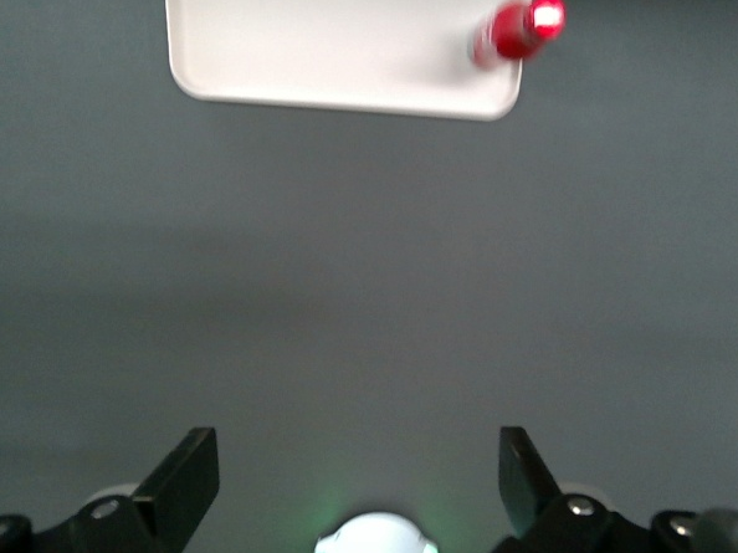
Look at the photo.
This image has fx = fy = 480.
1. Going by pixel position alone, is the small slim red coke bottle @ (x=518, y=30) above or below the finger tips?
above
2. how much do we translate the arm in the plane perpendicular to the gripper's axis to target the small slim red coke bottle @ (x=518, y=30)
right: 4.6in and up: 8.5in
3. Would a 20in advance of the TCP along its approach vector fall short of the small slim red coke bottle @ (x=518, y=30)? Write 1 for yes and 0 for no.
0
